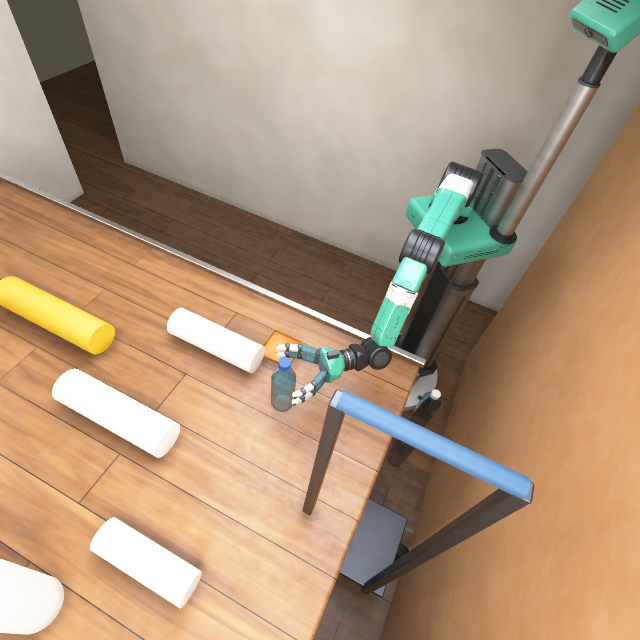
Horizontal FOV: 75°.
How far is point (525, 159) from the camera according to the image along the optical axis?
1.954 m

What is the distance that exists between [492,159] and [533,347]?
61.8cm

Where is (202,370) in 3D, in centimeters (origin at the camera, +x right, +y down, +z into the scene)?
(-36.1, 15.5, 128.1)

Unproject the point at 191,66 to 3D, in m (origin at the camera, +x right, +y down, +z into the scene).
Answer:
(-0.740, -1.459, 2.398)

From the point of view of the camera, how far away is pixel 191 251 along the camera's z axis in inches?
106.27

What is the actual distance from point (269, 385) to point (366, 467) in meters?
0.371

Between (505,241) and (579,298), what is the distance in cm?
35.2

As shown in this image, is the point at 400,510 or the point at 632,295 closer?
the point at 632,295

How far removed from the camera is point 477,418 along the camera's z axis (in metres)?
1.544

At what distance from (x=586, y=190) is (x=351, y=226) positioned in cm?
144.5

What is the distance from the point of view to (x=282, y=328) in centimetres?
141.1

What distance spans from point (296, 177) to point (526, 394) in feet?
6.460

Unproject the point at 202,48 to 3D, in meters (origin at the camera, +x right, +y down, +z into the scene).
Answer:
(-0.646, -1.493, 2.291)

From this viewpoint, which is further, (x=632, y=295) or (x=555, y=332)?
(x=555, y=332)

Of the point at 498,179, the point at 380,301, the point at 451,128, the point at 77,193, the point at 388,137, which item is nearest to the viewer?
the point at 498,179

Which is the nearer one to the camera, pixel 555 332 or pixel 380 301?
pixel 555 332

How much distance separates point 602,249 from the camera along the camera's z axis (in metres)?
1.052

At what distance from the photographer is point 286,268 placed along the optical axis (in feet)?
8.820

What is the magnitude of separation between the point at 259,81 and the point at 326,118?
1.392 feet

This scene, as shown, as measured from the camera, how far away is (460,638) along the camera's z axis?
0.879 meters

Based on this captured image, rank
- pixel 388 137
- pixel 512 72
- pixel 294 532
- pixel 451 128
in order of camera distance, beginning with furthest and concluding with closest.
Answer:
pixel 388 137 > pixel 451 128 > pixel 512 72 > pixel 294 532

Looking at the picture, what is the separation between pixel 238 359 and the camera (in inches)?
48.81

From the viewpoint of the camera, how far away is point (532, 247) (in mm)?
2238
